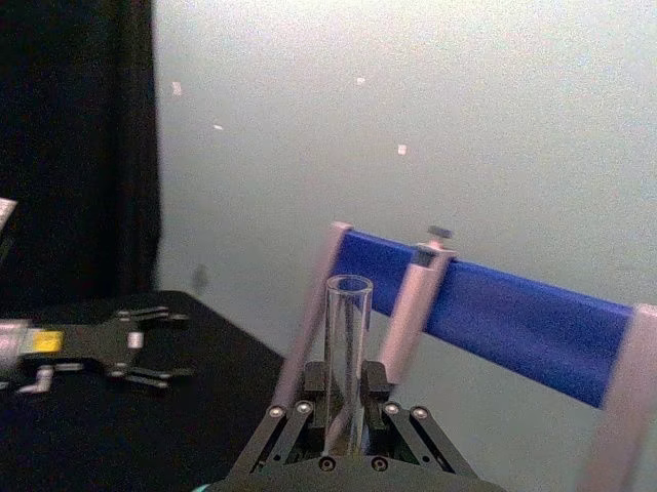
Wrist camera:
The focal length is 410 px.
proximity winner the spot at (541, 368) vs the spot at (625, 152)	spot at (541, 368)
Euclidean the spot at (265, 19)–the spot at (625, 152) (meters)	0.551
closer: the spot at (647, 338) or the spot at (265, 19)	spot at (647, 338)
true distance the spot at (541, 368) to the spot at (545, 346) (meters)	0.015
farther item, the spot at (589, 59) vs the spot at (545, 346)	spot at (589, 59)
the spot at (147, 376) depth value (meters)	0.390
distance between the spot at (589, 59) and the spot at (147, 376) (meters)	0.496
